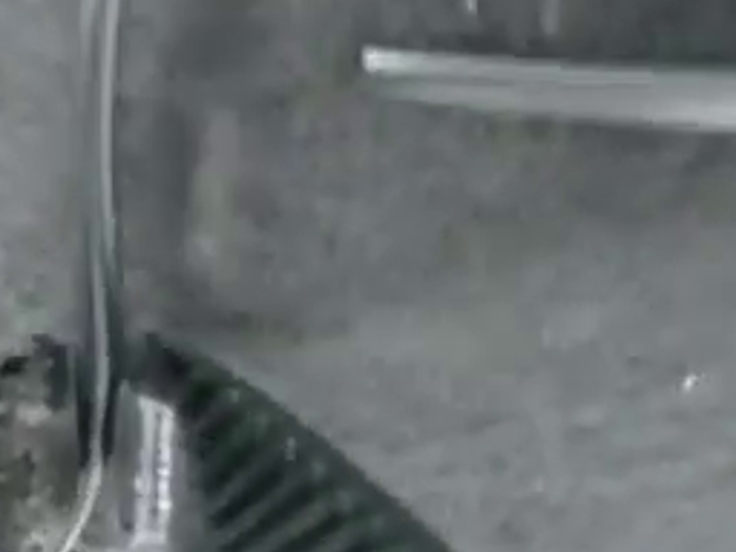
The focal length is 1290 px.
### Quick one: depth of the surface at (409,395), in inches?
~5.5 inches

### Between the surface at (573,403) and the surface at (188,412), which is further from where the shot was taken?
the surface at (573,403)

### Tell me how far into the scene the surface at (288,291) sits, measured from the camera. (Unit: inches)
~5.1 inches

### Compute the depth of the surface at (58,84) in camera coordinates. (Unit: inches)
~4.4 inches

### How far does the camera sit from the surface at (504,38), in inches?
~4.4 inches

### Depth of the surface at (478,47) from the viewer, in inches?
~4.4 inches

